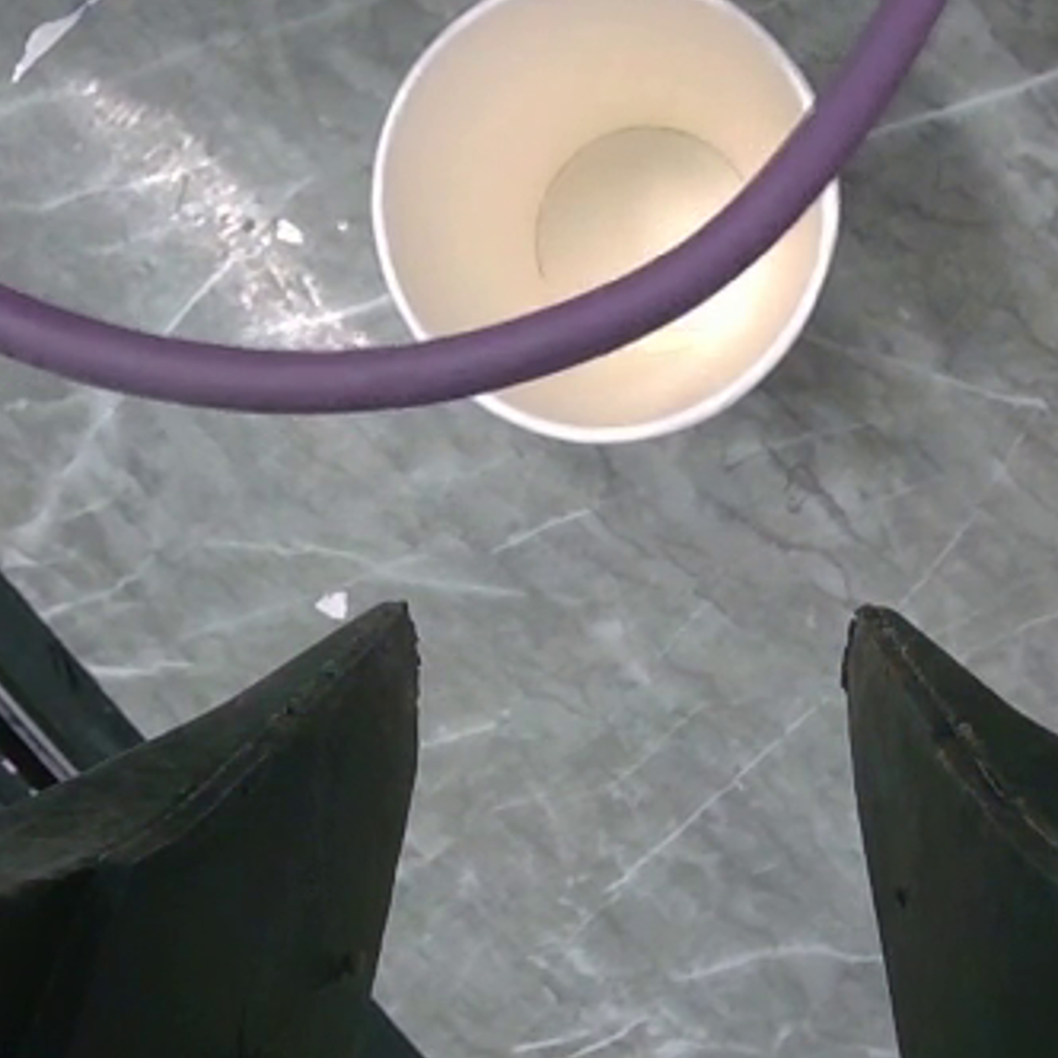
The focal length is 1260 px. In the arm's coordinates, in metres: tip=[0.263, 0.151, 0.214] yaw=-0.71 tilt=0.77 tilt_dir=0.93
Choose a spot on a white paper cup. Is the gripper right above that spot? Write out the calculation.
White paper cup: pixel (575, 125)
Spot straight below the gripper: (710, 467)
Gap right in the image ≈ -0.032 m
Gap up in the image ≈ 0.090 m
Image right, in the arm's axes = (cos(yaw), sin(yaw)) = (cos(-0.71), sin(-0.71)) = (0.758, -0.652)
Image up, in the arm's axes = (-sin(yaw), cos(yaw)) = (0.652, 0.758)
Move = gap right * image right + gap up * image up = -0.032 * (0.758, -0.652) + 0.090 * (0.652, 0.758) = (0.034, 0.089) m
Target = tip + move = (0.263, 0.151) + (0.034, 0.089) = (0.297, 0.240) m
Distance to move = sqrt(0.034^2 + 0.089^2) = 0.095 m
Lined up (within 0.02 m)? 0.095 >= 0.02, so no
